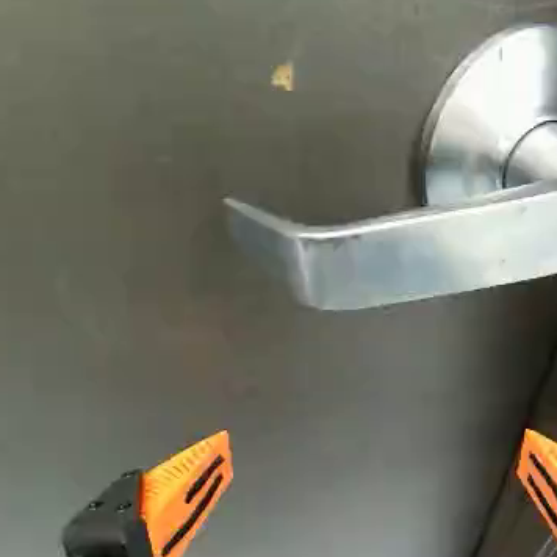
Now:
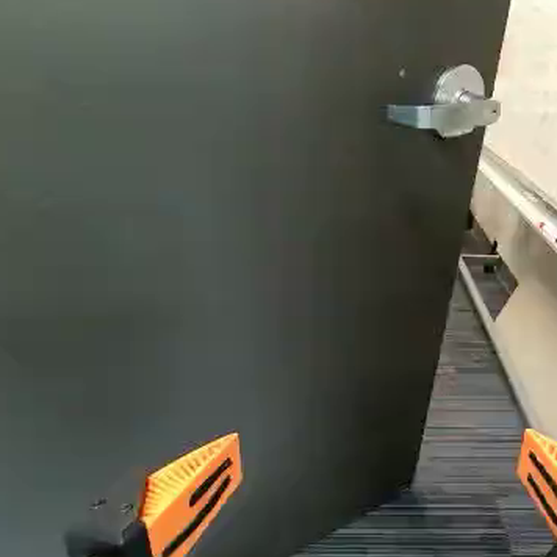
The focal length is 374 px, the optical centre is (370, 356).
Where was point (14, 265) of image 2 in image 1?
out of view
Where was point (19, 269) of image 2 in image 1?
out of view
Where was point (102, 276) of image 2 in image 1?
out of view
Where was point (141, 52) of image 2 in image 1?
out of view
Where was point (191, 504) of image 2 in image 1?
on the gripper
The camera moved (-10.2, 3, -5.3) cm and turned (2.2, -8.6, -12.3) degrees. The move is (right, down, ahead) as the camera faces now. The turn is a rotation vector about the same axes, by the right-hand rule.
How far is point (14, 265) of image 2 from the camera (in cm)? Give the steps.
Match in image 1: out of view, so can't triangulate
Depth: about 35.5 cm
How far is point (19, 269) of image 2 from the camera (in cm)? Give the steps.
Match in image 1: out of view, so can't triangulate
Depth: about 35.9 cm
